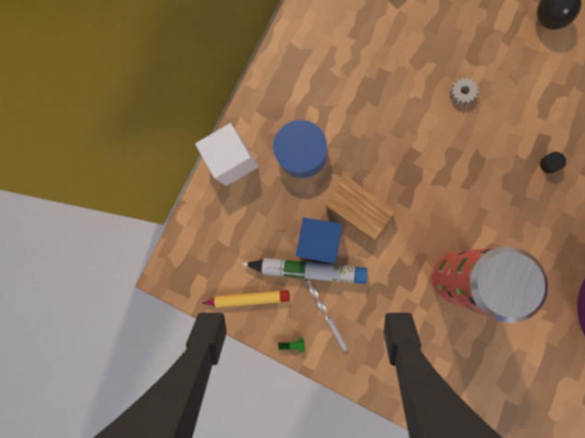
Between the cube at pixel (x=227, y=155) and the bolt at pixel (x=292, y=345), how far is it?
19.9 centimetres
Is point (x=270, y=352) less than 20 centimetres from the camera?
no
The cube at pixel (x=227, y=155) — depth?
40.9 centimetres
